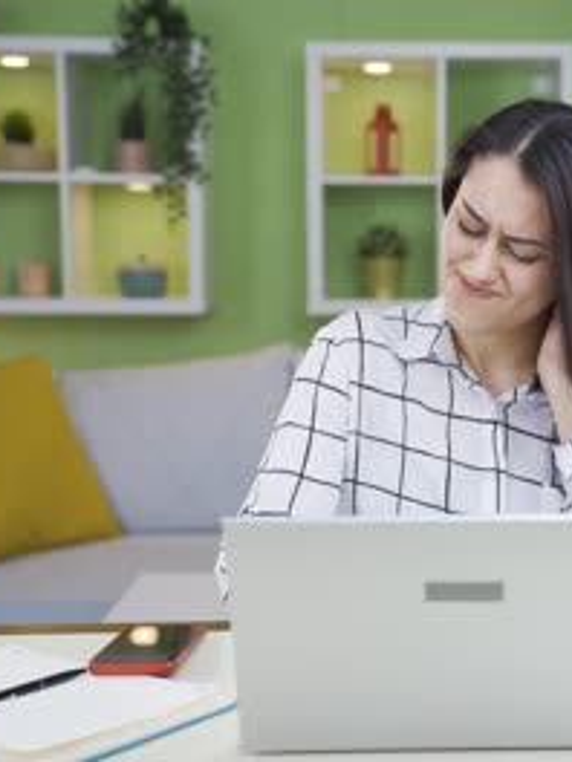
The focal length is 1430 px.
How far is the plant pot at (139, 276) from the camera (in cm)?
412.9
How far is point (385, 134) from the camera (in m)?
4.203
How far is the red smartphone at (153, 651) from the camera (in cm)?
140.9
